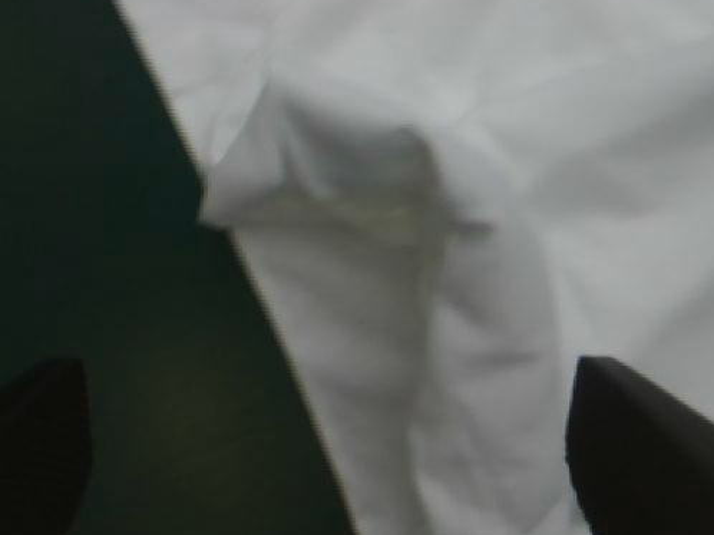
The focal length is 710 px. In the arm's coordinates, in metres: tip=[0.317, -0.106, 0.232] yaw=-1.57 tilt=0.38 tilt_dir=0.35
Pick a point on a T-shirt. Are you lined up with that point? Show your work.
T-shirt: pixel (518, 126)
Going straight down, the gripper lands at: (386, 297)
Error right in the image ≈ 0.050 m
Error up in the image ≈ 0.063 m
Image right, in the arm's axes = (cos(yaw), sin(yaw)) = (cos(-1.57), sin(-1.57)) = (0.001, -1.000)
Image up, in the arm's axes = (-sin(yaw), cos(yaw)) = (1.000, 0.001)
Move = error right × image right + error up × image up = 0.050 × (0.001, -1.000) + 0.063 × (1.000, 0.001) = (0.063, -0.050) m
New position = tip + move = (0.317, -0.106) + (0.063, -0.050) = (0.380, -0.156) m
Length of the move = √(0.063² + (-0.050)²) = 0.080 m
Lined up (within 0.02 m)? 0.080 ≥ 0.02, so no
